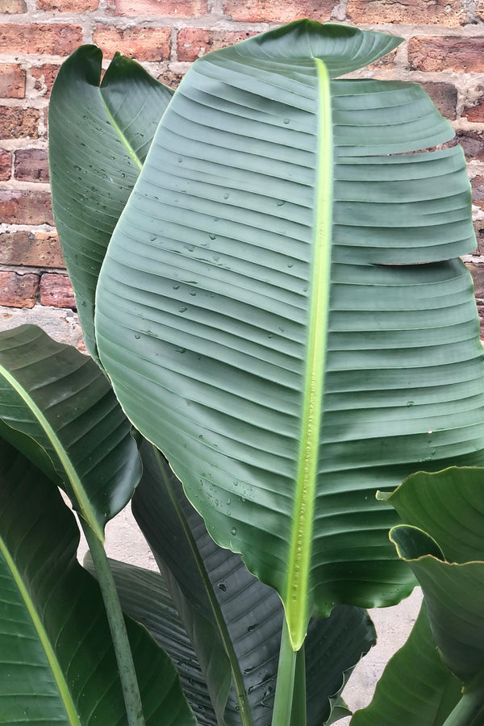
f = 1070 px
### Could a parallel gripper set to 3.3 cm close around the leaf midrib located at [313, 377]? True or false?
True.

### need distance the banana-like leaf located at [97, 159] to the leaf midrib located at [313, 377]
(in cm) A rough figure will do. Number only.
53

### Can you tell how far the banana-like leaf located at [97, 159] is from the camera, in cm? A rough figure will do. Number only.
152

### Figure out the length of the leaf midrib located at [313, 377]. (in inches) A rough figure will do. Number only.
26

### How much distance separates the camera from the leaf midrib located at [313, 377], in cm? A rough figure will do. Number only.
120

